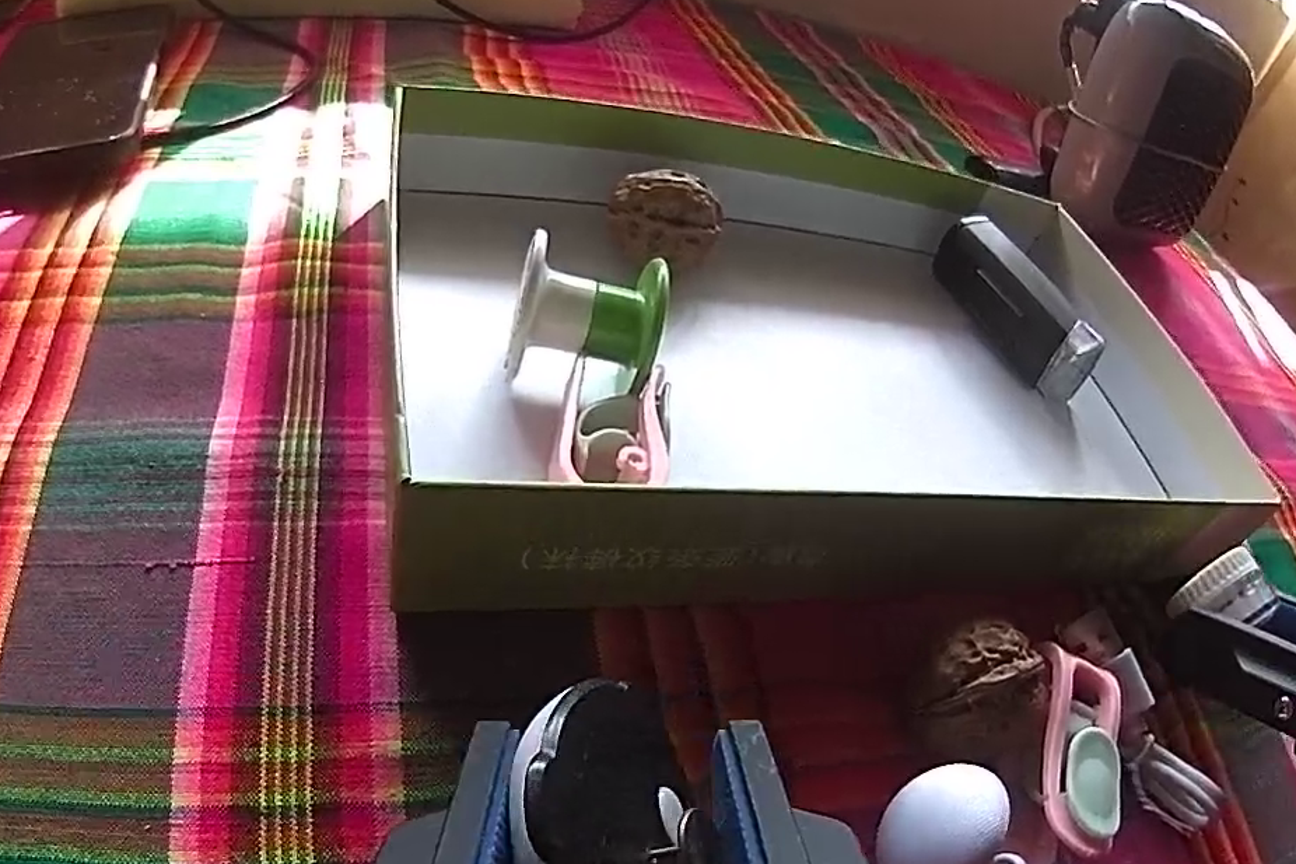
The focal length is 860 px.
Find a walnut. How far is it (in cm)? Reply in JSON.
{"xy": [665, 210], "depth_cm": 22.2}
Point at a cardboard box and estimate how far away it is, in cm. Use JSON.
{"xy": [851, 444], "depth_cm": 21.4}
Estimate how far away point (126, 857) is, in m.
0.114
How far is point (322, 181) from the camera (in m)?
0.237
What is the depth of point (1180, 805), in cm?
15.8
